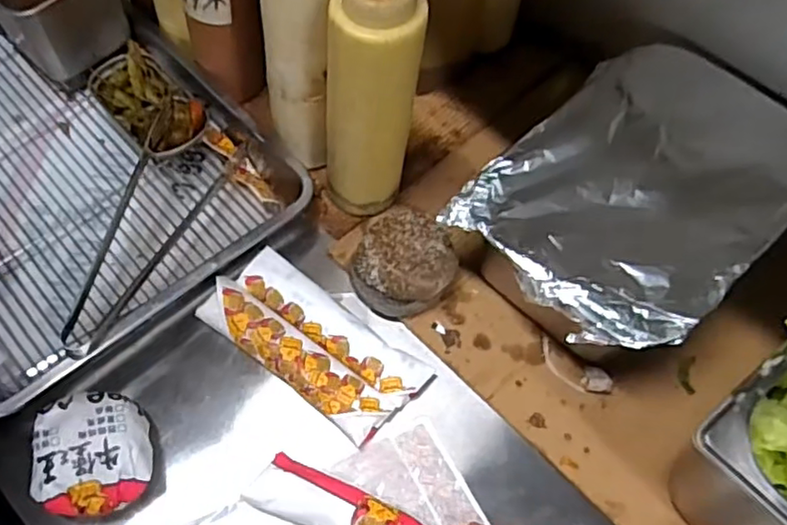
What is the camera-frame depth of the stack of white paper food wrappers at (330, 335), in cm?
60.6
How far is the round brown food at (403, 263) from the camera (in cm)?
63.0
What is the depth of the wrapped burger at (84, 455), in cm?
54.5
